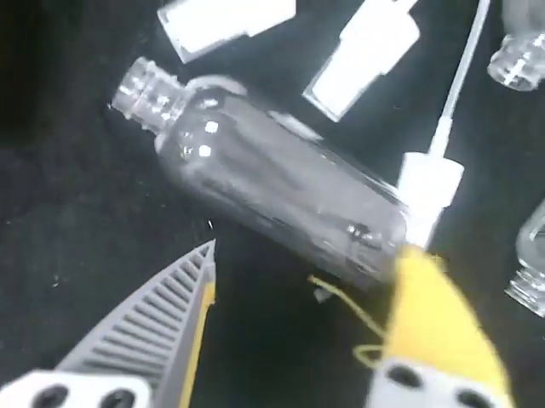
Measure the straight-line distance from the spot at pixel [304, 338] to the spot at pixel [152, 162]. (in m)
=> about 0.113 m
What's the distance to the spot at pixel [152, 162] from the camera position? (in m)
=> about 0.159 m
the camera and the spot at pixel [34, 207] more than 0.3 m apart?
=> no
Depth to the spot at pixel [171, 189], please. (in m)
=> about 0.164 m
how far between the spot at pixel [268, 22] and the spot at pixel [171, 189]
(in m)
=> about 0.078 m
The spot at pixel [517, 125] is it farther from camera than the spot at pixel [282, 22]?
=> yes
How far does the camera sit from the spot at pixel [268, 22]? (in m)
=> about 0.153 m
